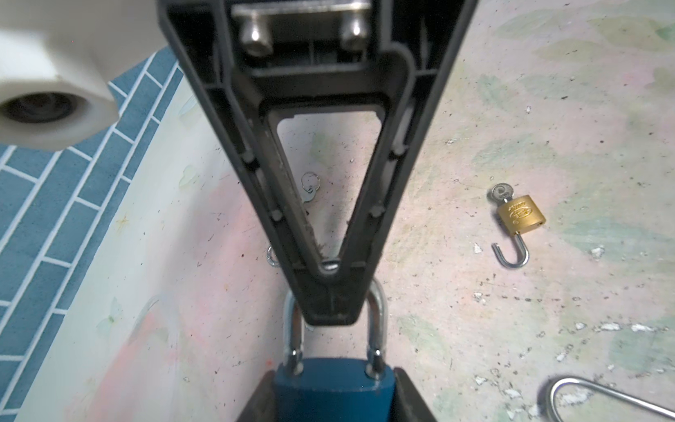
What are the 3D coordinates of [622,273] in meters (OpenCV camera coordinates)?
(0.161, 0.033, 0.157)

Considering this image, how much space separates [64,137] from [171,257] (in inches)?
11.15

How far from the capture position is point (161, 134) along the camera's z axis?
19.19 inches

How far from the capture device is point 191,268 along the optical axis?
311mm

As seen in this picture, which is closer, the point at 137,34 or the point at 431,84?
the point at 431,84

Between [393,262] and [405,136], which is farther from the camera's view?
[393,262]

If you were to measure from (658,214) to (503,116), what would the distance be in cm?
11.0

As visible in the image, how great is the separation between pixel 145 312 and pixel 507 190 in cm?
38.5

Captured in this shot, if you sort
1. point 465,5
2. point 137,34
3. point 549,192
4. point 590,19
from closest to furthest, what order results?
point 465,5 → point 137,34 → point 549,192 → point 590,19

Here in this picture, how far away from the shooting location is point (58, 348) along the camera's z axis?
1.188ft

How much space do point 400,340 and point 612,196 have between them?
0.158 m

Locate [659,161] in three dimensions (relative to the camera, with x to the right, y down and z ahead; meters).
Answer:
(0.196, -0.028, 0.172)

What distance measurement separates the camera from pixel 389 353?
0.617 ft

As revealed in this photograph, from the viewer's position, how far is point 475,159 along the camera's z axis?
0.221 meters

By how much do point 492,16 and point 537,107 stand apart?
0.116 m

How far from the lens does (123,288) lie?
35.1 cm

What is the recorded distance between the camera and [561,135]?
7.94 inches

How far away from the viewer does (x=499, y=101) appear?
0.235 m

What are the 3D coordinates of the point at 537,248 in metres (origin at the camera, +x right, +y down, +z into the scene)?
(0.129, 0.023, 0.179)

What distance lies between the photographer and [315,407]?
0.078 metres

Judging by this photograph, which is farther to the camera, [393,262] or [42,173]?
[42,173]

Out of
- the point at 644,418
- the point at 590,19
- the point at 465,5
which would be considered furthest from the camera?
the point at 590,19

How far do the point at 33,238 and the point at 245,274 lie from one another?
357 mm
